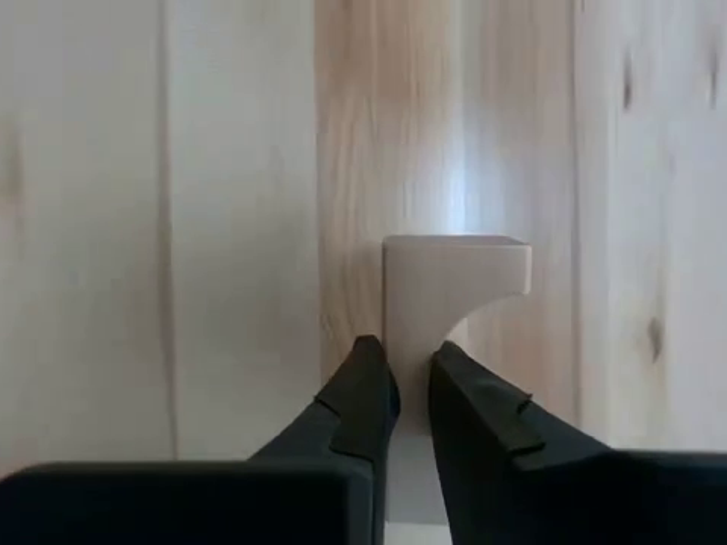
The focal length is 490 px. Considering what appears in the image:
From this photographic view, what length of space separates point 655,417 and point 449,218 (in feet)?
0.287

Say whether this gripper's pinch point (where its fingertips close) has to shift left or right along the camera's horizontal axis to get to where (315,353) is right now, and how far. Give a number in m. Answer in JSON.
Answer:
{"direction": "left", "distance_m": 0.024}

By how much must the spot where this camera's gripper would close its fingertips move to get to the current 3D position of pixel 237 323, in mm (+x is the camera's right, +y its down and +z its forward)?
(-47, -5, 36)

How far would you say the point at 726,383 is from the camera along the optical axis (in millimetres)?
149

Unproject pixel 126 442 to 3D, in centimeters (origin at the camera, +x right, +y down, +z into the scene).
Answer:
(-7.1, 5.1, 14.5)

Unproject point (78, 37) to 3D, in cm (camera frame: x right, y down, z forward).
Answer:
(-8.4, -6.9, 14.3)

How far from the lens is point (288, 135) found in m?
0.145

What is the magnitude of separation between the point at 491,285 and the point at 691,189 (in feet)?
0.300

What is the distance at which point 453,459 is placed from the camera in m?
0.082

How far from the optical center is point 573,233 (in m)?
0.147

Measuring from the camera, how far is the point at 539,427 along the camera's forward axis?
0.215 feet

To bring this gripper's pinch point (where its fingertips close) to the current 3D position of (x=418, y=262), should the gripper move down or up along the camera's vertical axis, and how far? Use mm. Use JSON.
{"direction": "up", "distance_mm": 22}

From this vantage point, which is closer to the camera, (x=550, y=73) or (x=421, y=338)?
(x=421, y=338)

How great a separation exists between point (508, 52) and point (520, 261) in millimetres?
78

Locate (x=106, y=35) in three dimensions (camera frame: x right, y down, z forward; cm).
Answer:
(-7.6, -7.0, 14.3)

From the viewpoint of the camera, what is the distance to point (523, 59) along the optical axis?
14.6cm

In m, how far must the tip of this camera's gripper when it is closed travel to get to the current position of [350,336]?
0.040

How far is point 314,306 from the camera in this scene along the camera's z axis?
0.146 meters

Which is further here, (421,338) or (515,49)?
(515,49)

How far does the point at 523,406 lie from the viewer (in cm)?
7.2

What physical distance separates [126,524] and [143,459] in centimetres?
12.6

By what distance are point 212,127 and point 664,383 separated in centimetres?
15.6

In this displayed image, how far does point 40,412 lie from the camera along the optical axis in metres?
0.144

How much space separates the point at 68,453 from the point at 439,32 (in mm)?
167
